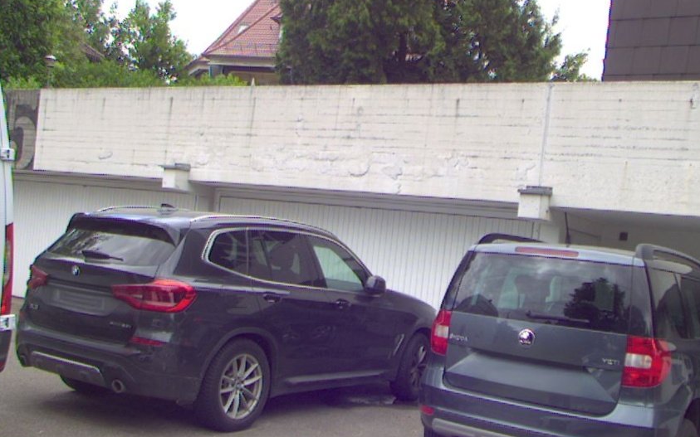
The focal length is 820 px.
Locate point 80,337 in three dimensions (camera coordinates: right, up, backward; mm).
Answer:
(-1989, -852, -6054)

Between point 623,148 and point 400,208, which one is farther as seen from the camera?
point 400,208

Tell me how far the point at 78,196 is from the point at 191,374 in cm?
903

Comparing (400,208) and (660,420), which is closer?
(660,420)

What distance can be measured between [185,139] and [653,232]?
6573 mm

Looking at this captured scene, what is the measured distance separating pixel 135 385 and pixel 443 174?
16.8 ft

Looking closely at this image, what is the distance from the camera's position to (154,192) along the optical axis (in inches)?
515

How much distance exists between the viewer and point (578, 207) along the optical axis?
348 inches

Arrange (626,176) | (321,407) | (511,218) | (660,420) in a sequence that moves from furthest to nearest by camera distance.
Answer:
(511,218)
(626,176)
(321,407)
(660,420)

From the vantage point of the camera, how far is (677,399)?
15.4 ft

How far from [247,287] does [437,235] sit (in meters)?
4.40

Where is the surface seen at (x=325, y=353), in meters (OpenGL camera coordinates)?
(-0.22, -1.13, -7.09)

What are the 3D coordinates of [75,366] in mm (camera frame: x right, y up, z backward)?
(-1984, -1033, -5916)

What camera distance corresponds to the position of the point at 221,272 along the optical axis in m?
6.17

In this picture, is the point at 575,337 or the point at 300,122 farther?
the point at 300,122

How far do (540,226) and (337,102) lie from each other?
118 inches

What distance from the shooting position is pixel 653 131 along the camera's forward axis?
8470 millimetres

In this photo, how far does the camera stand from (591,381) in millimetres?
4720

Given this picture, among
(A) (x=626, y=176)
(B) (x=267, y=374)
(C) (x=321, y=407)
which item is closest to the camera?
(B) (x=267, y=374)

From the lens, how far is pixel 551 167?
9.02 m

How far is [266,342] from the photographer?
655cm

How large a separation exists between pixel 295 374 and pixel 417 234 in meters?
4.02

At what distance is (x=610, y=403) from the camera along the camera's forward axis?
4667 mm
